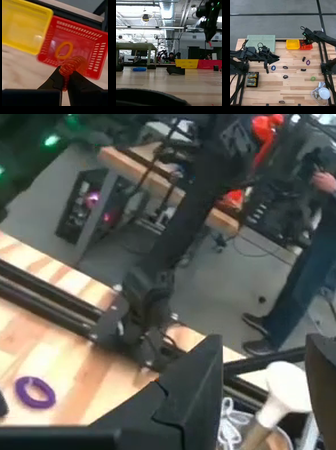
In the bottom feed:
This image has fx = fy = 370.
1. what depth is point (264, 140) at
about 1742 millimetres
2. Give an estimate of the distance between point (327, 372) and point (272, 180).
about 2190 millimetres
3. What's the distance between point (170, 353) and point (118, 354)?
about 99 millimetres
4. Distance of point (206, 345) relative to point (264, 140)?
about 1847 millimetres
